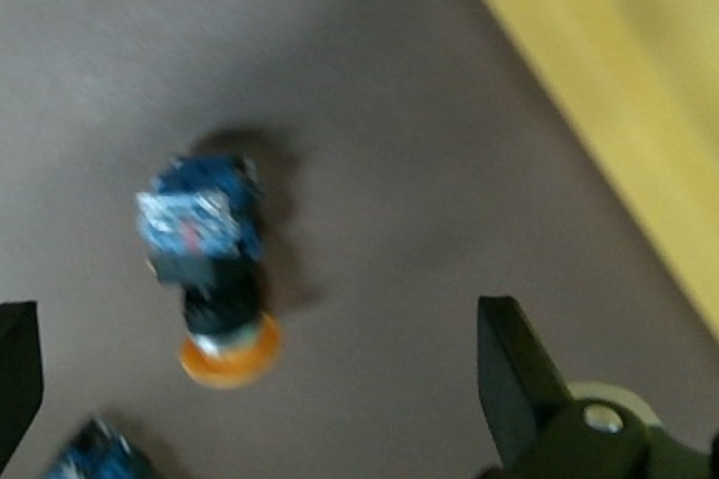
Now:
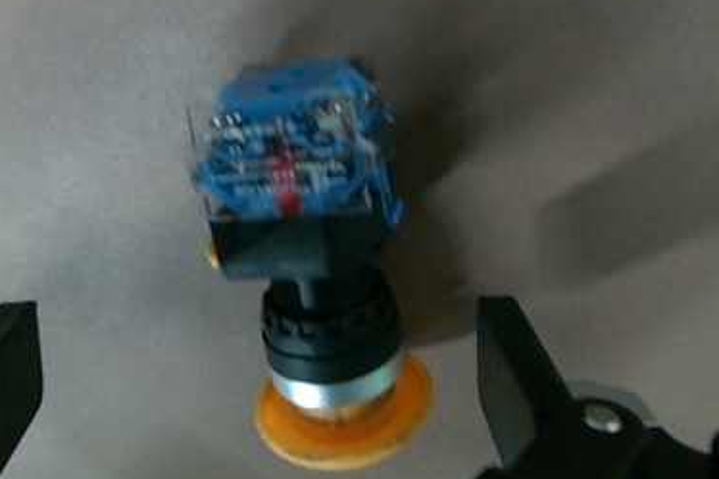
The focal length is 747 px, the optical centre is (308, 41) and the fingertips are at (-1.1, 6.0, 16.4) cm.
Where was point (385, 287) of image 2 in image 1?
[251, 285]
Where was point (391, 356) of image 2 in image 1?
[253, 325]
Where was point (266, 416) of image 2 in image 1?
[186, 357]
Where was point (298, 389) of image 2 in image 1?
[203, 343]
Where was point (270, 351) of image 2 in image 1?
[187, 322]
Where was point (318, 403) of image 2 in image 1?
[214, 351]
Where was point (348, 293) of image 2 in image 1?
[228, 293]
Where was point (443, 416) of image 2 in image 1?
[288, 356]
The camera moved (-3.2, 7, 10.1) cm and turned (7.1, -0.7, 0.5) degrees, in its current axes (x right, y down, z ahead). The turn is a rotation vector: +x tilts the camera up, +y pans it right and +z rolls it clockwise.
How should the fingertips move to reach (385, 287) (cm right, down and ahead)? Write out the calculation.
In image 1: (251, 285)
Lens distortion: small
With the camera's turn undone = (251, 285) rotated by (-7.1, 0.7, -0.5) degrees = (260, 393)
Disparity in x = 260 - 385 = -125 px
Pixels from centre = 260 - 308 = -48 px
Depth = (focal length · move right - pixels from centre · move ahead) / disparity = (747 · (-3.2) - (-48) · 10.1) / (-125) = (-2390.4 - (-484.8)) / (-125) = -1905.6 / (-125) = 15.2 cm
Right of the camera = (x - centre x) · depth / focal length = (385 - 308) · 15.2 / 747 = 1.6 cm
Down from the camera = (y - centre y) · depth / focal length = (287 - 41) · 15.2 / 747 = 5.0 cm
From the fingertips = (right, down, depth) - fingertips = (1.6, 5.0, 15.2) - (-1.1, 6.0, 16.4) = (2.7, -1.0, -1.2) cm
Is that point where the fingertips would close? maybe
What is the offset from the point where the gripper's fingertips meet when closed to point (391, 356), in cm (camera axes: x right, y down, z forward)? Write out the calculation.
In image 1: (253, 325)
Lens distortion: small
With the camera's turn undone = (253, 325) rotated by (-7.1, 0.7, -0.5) degrees = (262, 437)
Disparity in x = 262 - 391 = -129 px
Pixels from centre = 262 - 308 = -46 px
Depth = (focal length · move right - pixels from centre · move ahead) / disparity = (747 · (-3.2) - (-46) · 10.1) / (-129) = (-2390.4 - (-464.6)) / (-129) = -1925.8 / (-129) = 14.9 cm
Right of the camera = (x - centre x) · depth / focal length = (391 - 308) · 14.9 / 747 = 1.7 cm
Down from the camera = (y - centre y) · depth / focal length = (356 - 41) · 14.9 / 747 = 6.3 cm
From the fingertips = (right, down, depth) - fingertips = (1.7, 6.3, 14.9) - (-1.1, 6.0, 16.4) = (2.8, 0.3, -1.5) cm
Is that point where the fingertips would close? maybe
